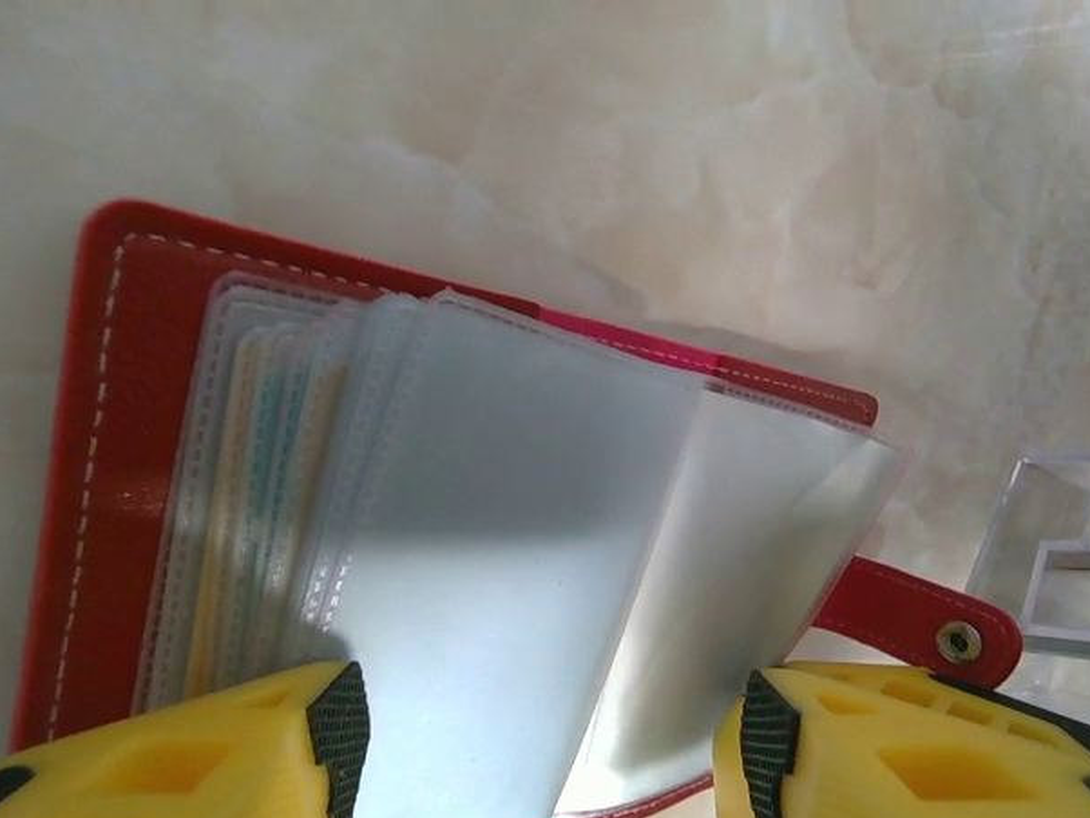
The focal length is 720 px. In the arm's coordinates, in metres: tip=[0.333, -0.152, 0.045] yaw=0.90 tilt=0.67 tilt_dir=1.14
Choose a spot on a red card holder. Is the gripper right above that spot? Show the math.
Red card holder: at (152, 261)
Going straight down, the gripper lands at: (489, 643)
Gap right in the picture: about -0.036 m
Gap up in the picture: about 0.056 m
Picture right, in the arm's axes = (cos(yaw), sin(yaw)) = (cos(0.90), sin(0.90)) = (0.622, 0.783)
Picture up, in the arm's axes = (-sin(yaw), cos(yaw)) = (-0.783, 0.622)
Move = gap right * picture right + gap up * picture up = -0.036 * (0.622, 0.783) + 0.056 * (-0.783, 0.622) = (-0.066, 0.007) m
Goal = tip + move = (0.333, -0.152) + (-0.066, 0.007) = (0.267, -0.145) m
Length of the move = sqrt((-0.066)^2 + 0.007^2) = 0.066 m
Lined up (within 0.02 m)? 0.066 >= 0.02, so no
